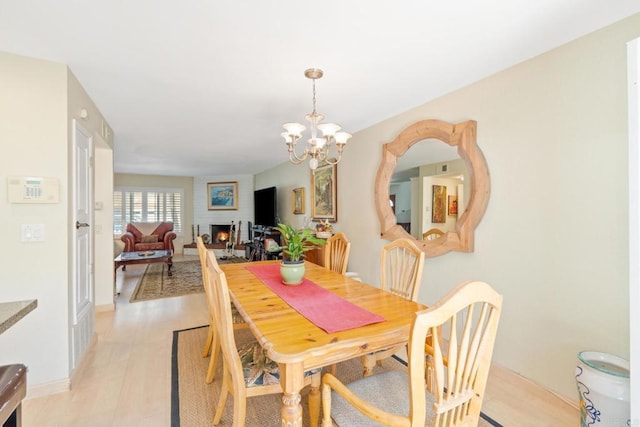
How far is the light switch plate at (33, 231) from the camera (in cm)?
198.8
